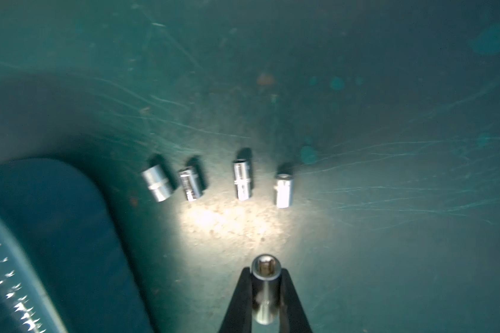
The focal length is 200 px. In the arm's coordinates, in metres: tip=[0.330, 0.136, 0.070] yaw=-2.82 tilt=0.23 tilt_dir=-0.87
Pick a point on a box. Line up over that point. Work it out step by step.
Box: pixel (48, 241)
Where the gripper would land: (256, 287)
Gap right in the image ≈ -0.113 m
Gap up in the image ≈ 0.012 m
Image right, in the arm's axes = (cos(yaw), sin(yaw)) = (cos(-2.82), sin(-2.82)) = (-0.949, -0.316)
Image up, in the arm's axes = (-sin(yaw), cos(yaw)) = (0.316, -0.949)
Move = gap right × image right + gap up × image up = -0.113 × (-0.949, -0.316) + 0.012 × (0.316, -0.949) = (0.111, 0.024) m
New position = tip + move = (0.330, 0.136) + (0.111, 0.024) = (0.441, 0.160) m
Length of the move = √(0.111² + 0.024²) = 0.114 m
Lined up to begin with (within 0.02 m)? 0.114 ≥ 0.02, so no
